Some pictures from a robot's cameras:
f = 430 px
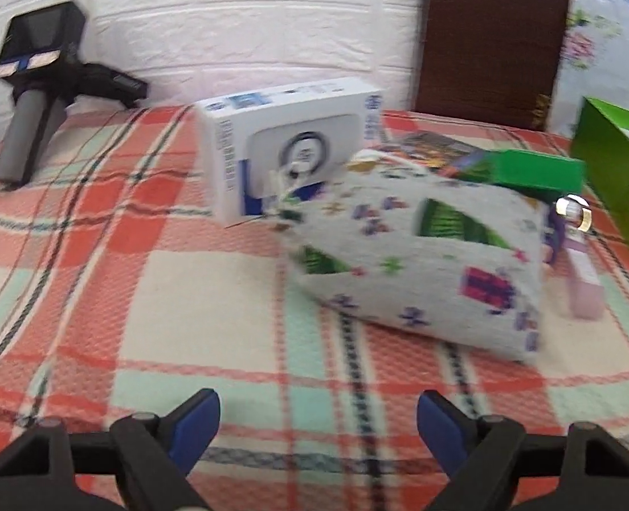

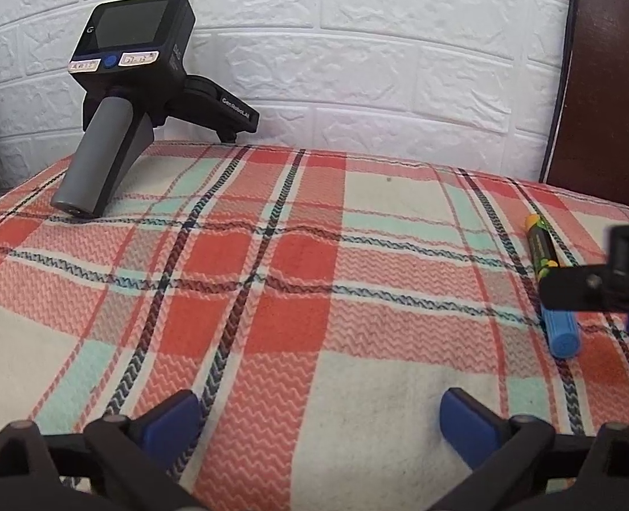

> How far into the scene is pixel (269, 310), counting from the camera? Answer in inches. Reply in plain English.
Approximately 6.8 inches.
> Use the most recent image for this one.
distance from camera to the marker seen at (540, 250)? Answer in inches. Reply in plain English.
It's roughly 8.7 inches from the lens.
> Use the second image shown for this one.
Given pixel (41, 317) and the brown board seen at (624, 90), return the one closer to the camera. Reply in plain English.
Pixel (41, 317), it seems.
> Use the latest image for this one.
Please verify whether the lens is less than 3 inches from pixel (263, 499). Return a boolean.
false
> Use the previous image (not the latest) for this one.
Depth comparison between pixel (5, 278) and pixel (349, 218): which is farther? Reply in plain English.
Pixel (5, 278) is deeper.
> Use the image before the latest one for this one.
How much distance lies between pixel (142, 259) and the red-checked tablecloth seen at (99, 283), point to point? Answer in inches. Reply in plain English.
They're about 1.1 inches apart.
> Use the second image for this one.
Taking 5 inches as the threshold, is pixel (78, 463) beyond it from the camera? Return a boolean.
false
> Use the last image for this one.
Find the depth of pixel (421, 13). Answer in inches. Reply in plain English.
Depth: 12.7 inches.
